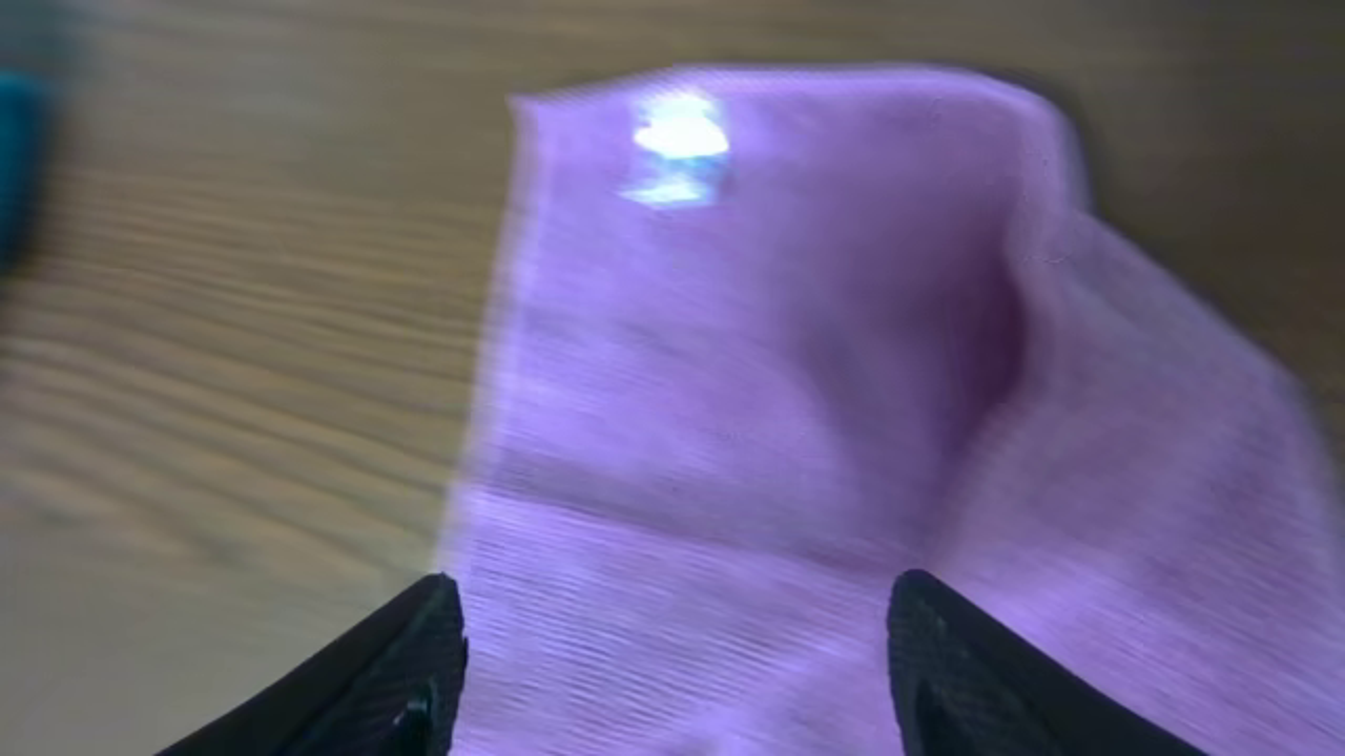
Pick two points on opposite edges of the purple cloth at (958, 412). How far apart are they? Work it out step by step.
Actual size ≈ 21.5 cm
Edges: (480, 412), (1304, 412)
Size in the image = 1304 - 480 = 824 px
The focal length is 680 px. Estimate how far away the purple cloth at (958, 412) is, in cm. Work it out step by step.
Depth = focal length × actual size / size in the image = 680 × 21.5 / 824 = 17.7 cm
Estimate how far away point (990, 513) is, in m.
0.17
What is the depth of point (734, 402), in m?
0.19
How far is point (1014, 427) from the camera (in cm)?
17.4
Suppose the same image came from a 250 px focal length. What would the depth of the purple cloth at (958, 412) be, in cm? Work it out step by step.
Depth = focal length × actual size / size in the image = 250 × 21.5 / 824 = 6.5 cm
